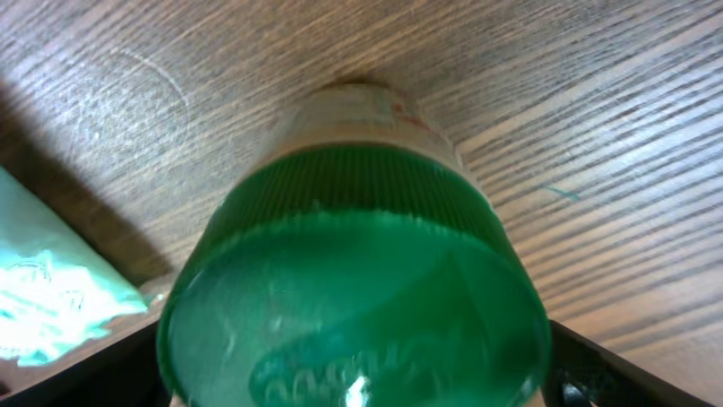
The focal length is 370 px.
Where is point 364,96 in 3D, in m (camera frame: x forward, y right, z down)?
(0.102, 0.002, -0.029)

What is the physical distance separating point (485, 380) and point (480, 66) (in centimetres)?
9.3

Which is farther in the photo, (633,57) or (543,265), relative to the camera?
(543,265)

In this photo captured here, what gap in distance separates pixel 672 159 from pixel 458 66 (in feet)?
0.291

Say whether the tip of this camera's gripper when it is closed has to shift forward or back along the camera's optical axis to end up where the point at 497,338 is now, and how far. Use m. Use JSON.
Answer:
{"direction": "back", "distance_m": 0.035}

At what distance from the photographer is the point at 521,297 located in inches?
2.22

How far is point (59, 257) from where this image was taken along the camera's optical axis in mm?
130

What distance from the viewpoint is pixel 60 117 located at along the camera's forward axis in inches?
4.95

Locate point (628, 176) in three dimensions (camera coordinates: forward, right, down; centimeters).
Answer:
(13.6, 10.1, -1.0)

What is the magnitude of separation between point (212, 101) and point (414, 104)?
6.7 cm

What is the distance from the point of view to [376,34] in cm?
11.2

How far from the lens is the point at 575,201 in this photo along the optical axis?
5.54 inches

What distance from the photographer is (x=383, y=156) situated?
0.061 meters

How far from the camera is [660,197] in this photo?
139 millimetres

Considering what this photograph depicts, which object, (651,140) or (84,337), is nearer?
(651,140)

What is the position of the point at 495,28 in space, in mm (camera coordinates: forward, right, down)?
(112, 42, -53)

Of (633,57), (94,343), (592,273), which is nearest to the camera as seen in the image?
(633,57)

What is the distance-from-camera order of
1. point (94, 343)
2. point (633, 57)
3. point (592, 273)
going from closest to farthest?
point (633, 57), point (592, 273), point (94, 343)

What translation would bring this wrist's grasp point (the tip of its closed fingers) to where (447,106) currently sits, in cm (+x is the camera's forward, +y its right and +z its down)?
(2.8, 3.0, -6.7)

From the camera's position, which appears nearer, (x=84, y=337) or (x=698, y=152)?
(x=698, y=152)

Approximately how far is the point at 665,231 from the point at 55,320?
0.796ft

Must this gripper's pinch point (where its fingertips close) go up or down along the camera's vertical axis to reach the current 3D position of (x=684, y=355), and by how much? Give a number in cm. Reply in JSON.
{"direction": "down", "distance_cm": 4.2}

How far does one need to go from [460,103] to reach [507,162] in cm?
2.9

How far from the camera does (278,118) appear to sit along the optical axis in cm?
12.5

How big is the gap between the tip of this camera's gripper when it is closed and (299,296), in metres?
0.045

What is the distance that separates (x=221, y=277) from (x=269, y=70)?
0.275 feet

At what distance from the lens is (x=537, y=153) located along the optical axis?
0.131 metres
